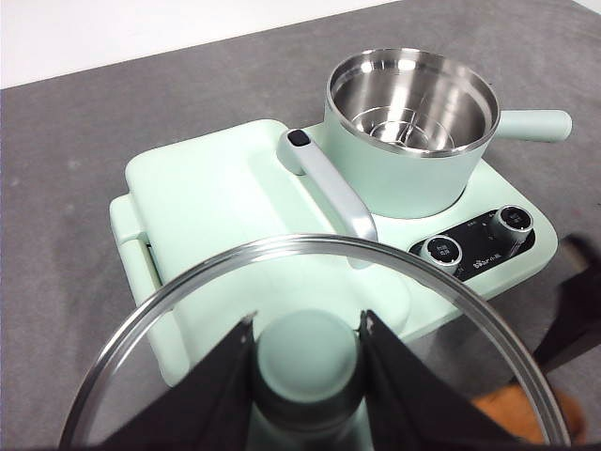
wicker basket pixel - Not in the image.
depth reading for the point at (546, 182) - 52.7 cm.
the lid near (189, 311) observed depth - 30.8 cm.
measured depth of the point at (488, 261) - 37.7 cm.
